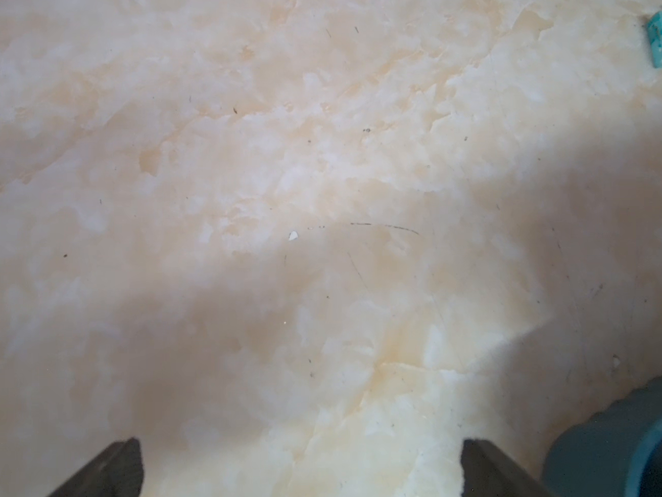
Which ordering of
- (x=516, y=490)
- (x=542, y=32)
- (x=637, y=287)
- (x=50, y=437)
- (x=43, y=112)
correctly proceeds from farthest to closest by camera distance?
(x=542, y=32) > (x=637, y=287) > (x=43, y=112) > (x=50, y=437) > (x=516, y=490)

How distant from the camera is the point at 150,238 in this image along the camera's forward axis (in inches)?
8.09

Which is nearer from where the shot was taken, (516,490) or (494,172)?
(516,490)

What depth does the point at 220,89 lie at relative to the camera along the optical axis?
252 millimetres

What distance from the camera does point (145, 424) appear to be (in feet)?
0.56

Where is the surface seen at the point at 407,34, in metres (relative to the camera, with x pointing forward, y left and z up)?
(0.304, -0.062, 0.167)

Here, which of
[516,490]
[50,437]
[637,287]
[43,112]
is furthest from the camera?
[637,287]

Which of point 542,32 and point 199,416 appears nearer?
point 199,416

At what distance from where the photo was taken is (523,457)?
204mm

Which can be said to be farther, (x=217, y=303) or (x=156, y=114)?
(x=156, y=114)

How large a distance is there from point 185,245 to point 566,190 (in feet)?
0.90

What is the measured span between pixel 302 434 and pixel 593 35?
1.326 feet

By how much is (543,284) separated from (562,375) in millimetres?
55

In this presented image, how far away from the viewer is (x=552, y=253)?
0.838 ft

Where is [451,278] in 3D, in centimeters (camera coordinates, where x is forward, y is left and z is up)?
(23.4, -7.7, -1.9)

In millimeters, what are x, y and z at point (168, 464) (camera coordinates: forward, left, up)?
(167, 85, -105)

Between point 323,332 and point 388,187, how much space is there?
0.349 feet

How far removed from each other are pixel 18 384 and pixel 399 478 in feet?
0.69

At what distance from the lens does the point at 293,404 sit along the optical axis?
189 mm

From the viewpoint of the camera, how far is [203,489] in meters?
0.17

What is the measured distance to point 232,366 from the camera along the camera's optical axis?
0.19 m

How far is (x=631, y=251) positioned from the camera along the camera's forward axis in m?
0.27

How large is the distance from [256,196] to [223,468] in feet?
0.50
